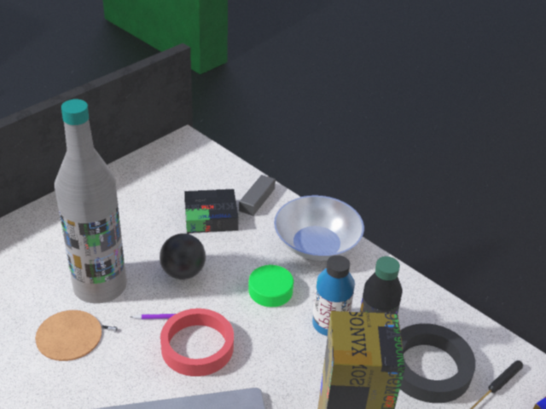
please estimate depth for the cylinder seen at <270, 285>
In inches, please. Round it.
About 43 inches.
I'd like the distance from the camera to the ball seen at <182, 256>. In inches, please. Round it.
About 43 inches.
Estimate, in the real 3D scene, the distance from the cylinder seen at <270, 285> to the surface at <525, 269>. In inches, please. Round it.
About 46 inches.
Which has more distance from the camera: the surface at <190, 396> or the surface at <101, 138>?
The surface at <101, 138>.
Depth comparison between the surface at <101, 349> and the surface at <281, 89>: which is farther?
The surface at <281, 89>.
